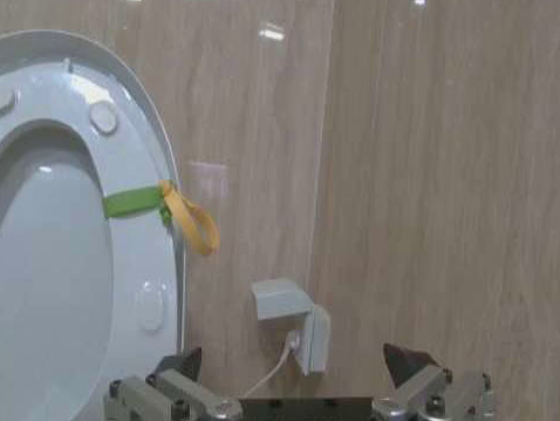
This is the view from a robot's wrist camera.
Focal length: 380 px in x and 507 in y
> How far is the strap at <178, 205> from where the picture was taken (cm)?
Depth: 47.9 cm.
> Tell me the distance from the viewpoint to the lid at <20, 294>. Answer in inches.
19.6 in.
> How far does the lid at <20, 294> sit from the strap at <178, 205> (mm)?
I'd say 239 mm.
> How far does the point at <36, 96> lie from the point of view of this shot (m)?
It's roughly 0.505 m from the lens.
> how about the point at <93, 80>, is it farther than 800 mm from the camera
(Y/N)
N
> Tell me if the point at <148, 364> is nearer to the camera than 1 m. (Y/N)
Y
